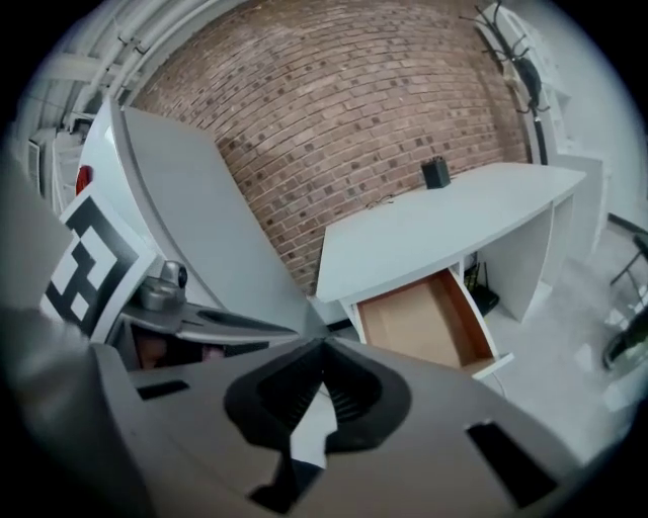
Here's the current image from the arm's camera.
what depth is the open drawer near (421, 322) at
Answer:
About 391 mm.
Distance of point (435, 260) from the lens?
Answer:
About 238 mm.
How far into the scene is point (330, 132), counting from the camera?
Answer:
About 618 mm.
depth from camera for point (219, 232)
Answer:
About 450 mm.
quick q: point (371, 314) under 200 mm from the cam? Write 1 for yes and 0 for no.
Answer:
0
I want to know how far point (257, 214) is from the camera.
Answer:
About 797 mm.
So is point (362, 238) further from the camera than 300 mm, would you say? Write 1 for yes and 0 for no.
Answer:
1
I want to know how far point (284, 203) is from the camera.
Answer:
About 773 mm.
